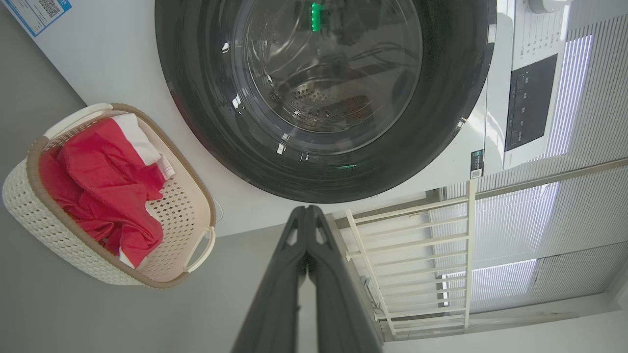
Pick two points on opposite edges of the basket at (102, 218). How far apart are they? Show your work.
Real size ≈ 25.0 cm
Edge pixels: (63, 258), (174, 147)
Size in pixels = √((174 - 63)² + (258 - 147)²) = 157 px
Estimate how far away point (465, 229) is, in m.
1.91
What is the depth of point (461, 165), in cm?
47.5
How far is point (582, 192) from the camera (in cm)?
166.9
